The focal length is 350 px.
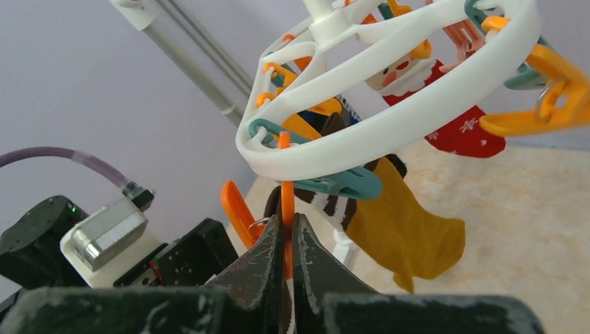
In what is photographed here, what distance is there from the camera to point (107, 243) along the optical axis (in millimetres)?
217

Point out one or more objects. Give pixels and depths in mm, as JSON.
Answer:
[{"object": "orange clip", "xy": [288, 206], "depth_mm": 139}]

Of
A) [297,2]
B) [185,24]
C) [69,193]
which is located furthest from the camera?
[185,24]

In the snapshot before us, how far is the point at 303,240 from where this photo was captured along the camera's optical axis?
107mm

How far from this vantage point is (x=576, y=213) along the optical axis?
0.488m

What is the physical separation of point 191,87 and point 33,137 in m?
0.333

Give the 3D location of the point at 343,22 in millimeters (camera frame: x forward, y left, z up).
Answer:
(215, -30, 89)

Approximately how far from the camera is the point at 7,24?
60.1 centimetres

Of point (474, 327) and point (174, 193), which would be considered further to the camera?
point (174, 193)

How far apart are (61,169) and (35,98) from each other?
13.8 cm

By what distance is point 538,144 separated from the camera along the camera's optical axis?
575mm

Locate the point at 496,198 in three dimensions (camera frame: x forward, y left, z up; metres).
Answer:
(0.564, -0.331, -0.052)

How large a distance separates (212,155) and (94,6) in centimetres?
40.1

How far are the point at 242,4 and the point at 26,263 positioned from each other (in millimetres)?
590

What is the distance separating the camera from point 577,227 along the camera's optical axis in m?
0.478

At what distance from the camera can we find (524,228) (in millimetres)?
515

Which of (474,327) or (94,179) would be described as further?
(94,179)

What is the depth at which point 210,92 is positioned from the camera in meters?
0.411
